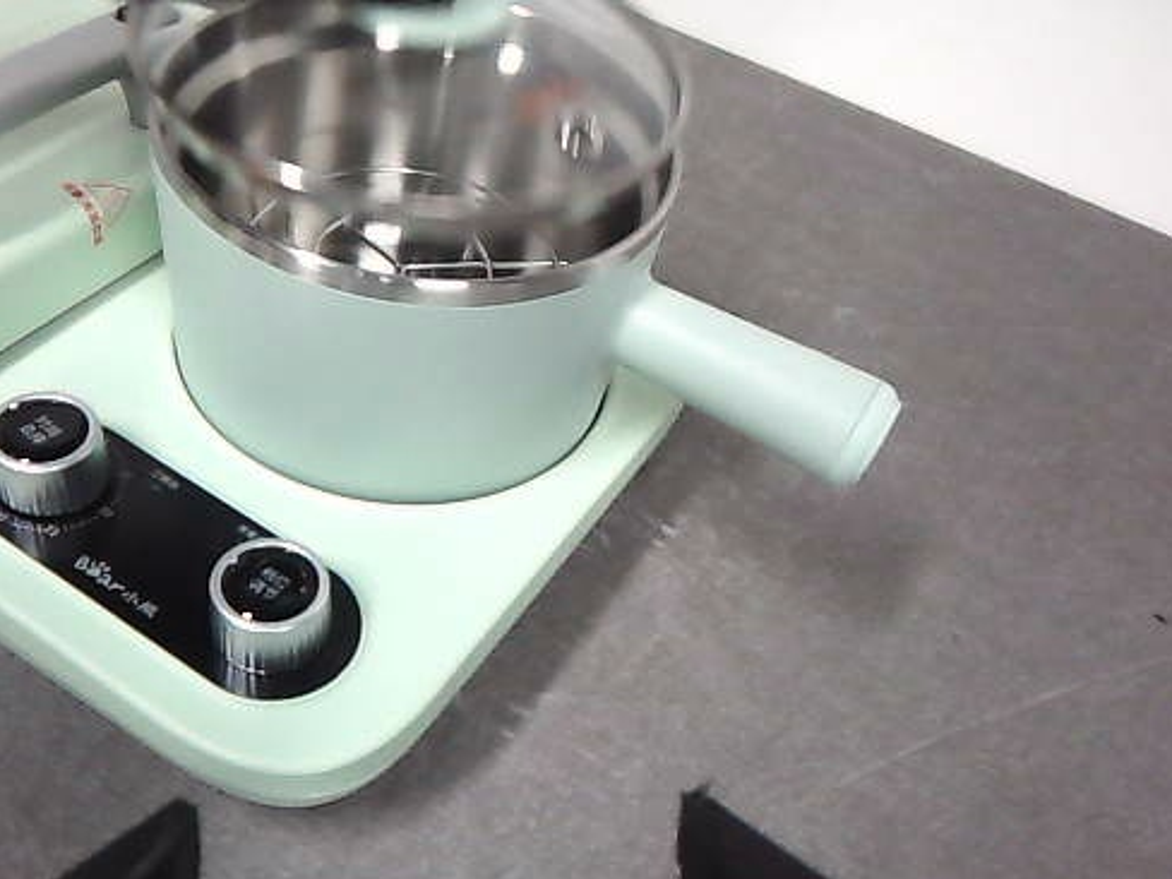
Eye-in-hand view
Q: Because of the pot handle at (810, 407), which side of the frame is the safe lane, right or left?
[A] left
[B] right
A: A
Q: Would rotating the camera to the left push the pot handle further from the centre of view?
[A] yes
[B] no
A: A
